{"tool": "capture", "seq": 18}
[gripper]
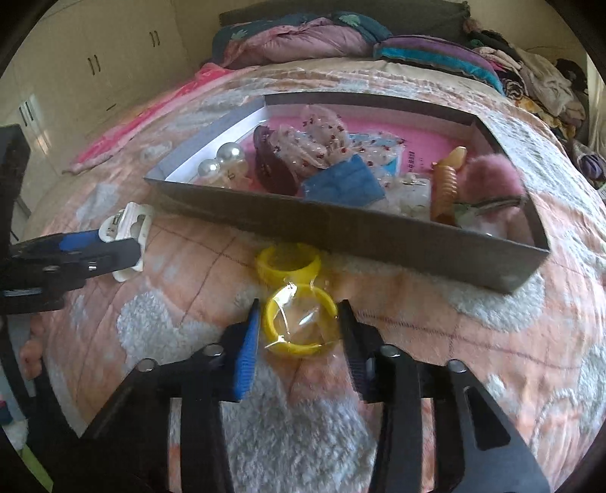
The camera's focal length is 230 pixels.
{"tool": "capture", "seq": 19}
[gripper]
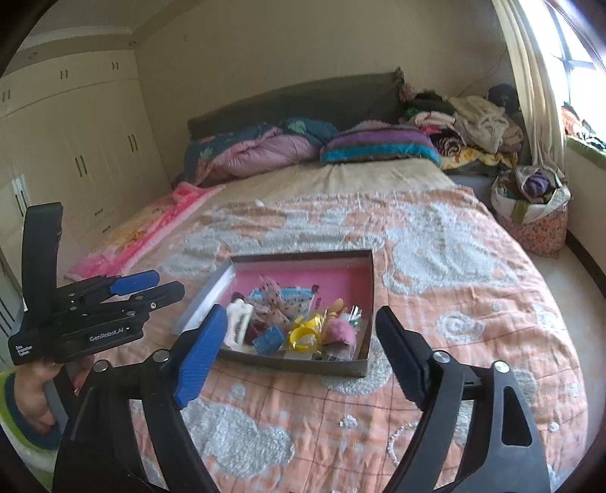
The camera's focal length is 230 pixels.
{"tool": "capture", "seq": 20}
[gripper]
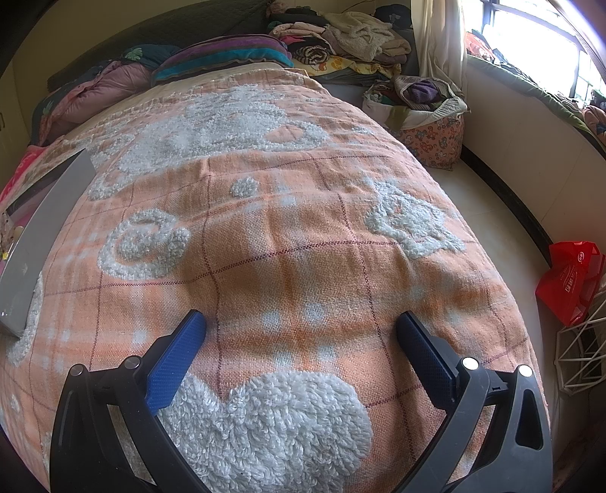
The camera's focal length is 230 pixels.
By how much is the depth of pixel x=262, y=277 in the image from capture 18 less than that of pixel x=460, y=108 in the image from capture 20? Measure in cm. 63.5 cm
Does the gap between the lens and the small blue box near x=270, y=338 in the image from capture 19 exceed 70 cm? nope
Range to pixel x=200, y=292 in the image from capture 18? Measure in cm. 13.2 cm
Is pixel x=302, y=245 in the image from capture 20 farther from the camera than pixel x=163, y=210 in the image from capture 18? nope
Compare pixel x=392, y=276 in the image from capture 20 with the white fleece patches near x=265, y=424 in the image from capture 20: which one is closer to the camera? the white fleece patches near x=265, y=424 in the image from capture 20
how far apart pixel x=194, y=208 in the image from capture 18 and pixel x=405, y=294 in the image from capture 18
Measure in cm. 15.5 cm
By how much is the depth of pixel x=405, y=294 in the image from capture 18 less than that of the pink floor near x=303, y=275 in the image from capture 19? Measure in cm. 32.4 cm
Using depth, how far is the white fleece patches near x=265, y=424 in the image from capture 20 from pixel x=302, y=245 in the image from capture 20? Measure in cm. 7.6 cm
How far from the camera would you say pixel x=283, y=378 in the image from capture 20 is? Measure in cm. 7.4 cm
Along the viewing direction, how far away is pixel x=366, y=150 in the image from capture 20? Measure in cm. 16.8 cm
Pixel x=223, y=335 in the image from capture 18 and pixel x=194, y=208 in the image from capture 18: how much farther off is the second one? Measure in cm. 7.2 cm
